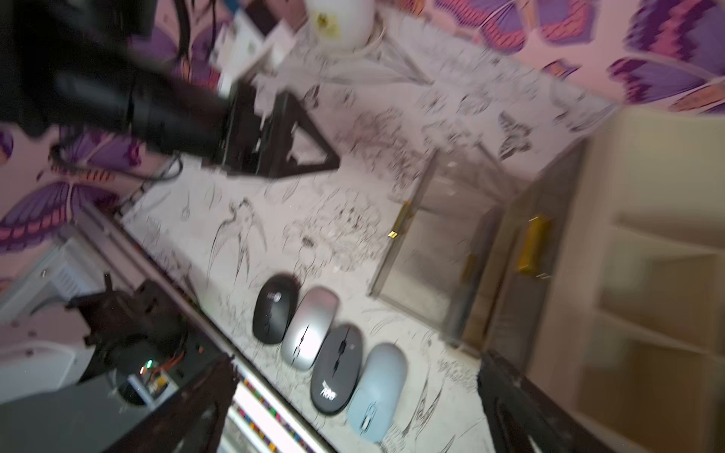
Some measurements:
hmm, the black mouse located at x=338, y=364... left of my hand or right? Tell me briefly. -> The black mouse located at x=338, y=364? left.
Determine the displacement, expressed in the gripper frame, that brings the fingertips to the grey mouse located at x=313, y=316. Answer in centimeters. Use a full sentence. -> The gripper should go 6.6 centimeters left, 20.1 centimeters down and 21.9 centimeters forward.
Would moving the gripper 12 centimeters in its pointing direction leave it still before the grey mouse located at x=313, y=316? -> Yes
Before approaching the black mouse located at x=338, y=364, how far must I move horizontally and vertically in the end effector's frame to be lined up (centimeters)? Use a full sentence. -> It's 2.7 centimeters left and 23.5 centimeters down in the gripper's frame.
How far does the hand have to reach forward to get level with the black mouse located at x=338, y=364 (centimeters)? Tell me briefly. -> 17.2 centimeters more.
